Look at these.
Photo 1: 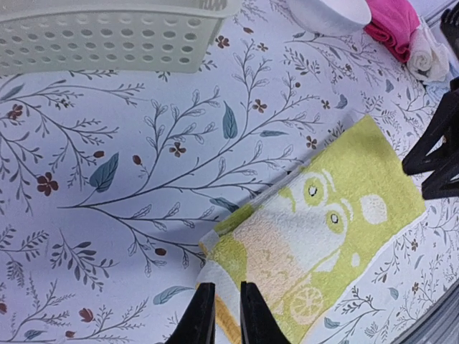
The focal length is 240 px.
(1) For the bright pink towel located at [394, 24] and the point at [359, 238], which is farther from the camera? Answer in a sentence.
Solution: As for the bright pink towel located at [394, 24] and the point at [359, 238], the farther away is the bright pink towel located at [394, 24].
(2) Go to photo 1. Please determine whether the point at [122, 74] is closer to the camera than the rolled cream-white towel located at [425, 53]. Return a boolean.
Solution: true
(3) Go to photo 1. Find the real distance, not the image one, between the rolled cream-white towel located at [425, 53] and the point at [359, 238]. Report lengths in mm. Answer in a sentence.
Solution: The distance separating the rolled cream-white towel located at [425, 53] and the point at [359, 238] is roughly 355 millimetres.
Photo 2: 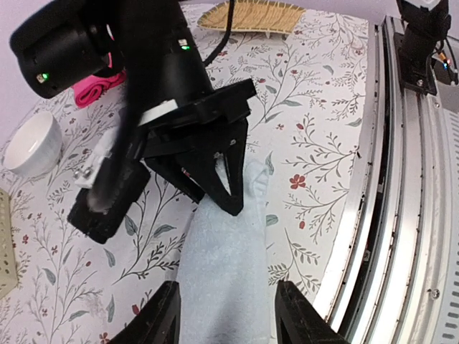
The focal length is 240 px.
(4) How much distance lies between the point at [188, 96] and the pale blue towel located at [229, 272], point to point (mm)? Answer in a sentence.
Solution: Going straight from the point at [188, 96] to the pale blue towel located at [229, 272] covers 128 millimetres.
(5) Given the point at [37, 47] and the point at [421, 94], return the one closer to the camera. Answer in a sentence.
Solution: Comparing the point at [37, 47] with the point at [421, 94], the nearer to the camera is the point at [37, 47].
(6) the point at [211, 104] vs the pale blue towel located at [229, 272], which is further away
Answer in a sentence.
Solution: Between the pale blue towel located at [229, 272] and the point at [211, 104], the one that lies farther from the camera is the pale blue towel located at [229, 272].
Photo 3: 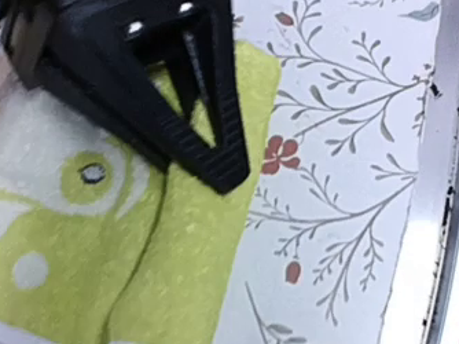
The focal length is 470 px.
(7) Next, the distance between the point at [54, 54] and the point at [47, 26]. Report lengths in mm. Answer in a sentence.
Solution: The Euclidean distance from the point at [54, 54] to the point at [47, 26] measures 14 millimetres.
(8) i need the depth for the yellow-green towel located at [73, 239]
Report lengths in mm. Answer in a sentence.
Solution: The camera is separated from the yellow-green towel located at [73, 239] by 165 millimetres.
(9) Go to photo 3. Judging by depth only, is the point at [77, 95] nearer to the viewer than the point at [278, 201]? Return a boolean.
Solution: true
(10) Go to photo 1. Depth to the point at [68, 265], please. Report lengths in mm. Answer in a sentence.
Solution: The camera's distance to the point at [68, 265] comes out to 146 millimetres.
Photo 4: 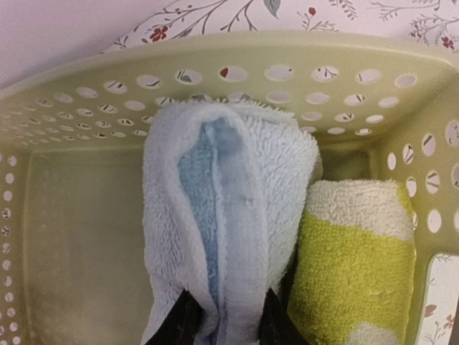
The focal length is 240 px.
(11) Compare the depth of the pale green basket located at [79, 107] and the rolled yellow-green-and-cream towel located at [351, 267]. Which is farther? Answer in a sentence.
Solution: Of the two, the pale green basket located at [79, 107] and the rolled yellow-green-and-cream towel located at [351, 267], the farther is the pale green basket.
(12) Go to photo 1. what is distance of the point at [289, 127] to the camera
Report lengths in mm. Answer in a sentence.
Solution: The camera's distance to the point at [289, 127] comes out to 226 millimetres.
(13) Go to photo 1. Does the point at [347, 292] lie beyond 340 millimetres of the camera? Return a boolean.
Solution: false
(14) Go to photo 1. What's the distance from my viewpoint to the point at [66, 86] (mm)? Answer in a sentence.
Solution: As far as I can tell, the point at [66, 86] is 172 millimetres from the camera.
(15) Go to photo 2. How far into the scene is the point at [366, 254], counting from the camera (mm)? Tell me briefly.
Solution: The depth of the point at [366, 254] is 210 millimetres.
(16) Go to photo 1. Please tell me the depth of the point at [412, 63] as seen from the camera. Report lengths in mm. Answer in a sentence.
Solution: The point at [412, 63] has a depth from the camera of 323 millimetres.
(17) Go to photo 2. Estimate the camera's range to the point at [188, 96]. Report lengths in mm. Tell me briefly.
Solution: The depth of the point at [188, 96] is 155 millimetres.
